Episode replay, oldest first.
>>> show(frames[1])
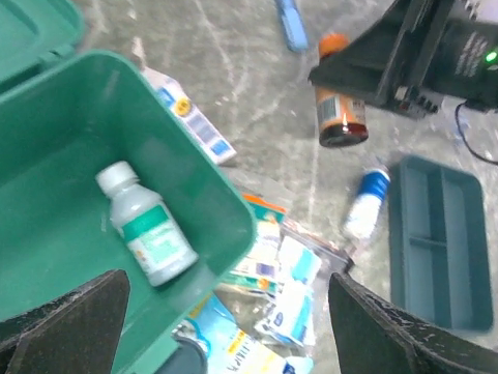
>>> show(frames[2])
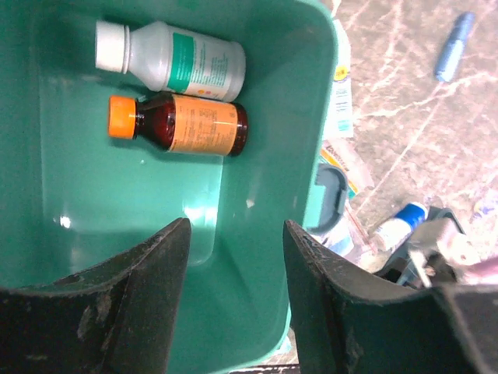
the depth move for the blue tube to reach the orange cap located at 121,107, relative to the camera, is closer
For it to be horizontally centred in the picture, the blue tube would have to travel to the left.
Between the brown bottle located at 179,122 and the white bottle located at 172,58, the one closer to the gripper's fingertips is the brown bottle.
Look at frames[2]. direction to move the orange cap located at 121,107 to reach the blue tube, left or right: right
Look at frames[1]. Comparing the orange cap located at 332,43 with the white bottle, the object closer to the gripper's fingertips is the white bottle.
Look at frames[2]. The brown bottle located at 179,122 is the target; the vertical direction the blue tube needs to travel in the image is down.
